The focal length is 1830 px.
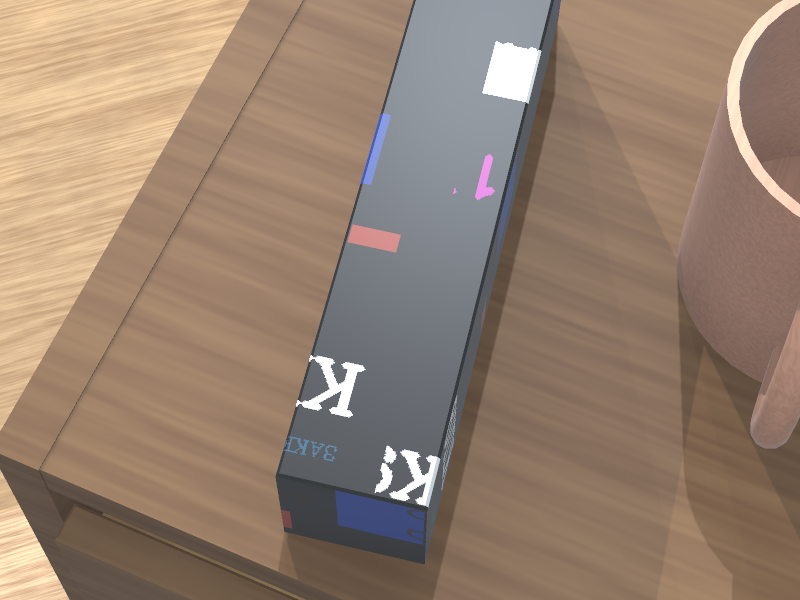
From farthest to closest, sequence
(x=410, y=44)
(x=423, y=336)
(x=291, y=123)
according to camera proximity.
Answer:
(x=291, y=123) → (x=410, y=44) → (x=423, y=336)

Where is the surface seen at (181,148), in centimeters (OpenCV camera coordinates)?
(-6.5, -4.5, 54.7)

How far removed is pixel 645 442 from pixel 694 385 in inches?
0.90

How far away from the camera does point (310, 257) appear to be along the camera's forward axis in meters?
0.53

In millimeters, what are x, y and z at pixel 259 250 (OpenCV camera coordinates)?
(-41, -14, 532)

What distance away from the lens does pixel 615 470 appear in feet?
1.65

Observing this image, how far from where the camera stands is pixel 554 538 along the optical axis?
0.49 metres

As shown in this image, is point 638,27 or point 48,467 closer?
point 48,467

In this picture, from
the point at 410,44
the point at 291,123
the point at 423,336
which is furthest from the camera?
the point at 291,123

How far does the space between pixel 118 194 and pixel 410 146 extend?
1738 millimetres

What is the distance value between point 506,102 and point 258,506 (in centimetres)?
13.0

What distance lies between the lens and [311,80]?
1.832 feet

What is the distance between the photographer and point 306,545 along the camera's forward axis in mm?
492

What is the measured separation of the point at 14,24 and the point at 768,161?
6.204ft

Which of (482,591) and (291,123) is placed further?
(291,123)

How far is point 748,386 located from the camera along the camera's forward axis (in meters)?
0.51

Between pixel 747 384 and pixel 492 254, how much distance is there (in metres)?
0.09

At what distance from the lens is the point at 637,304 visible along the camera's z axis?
0.53 meters

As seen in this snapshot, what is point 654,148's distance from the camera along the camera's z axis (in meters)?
0.55

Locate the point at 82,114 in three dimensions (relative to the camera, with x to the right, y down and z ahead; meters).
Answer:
(-0.391, -0.229, 2.250)

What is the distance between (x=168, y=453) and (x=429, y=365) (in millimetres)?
84

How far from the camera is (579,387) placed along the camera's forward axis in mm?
513
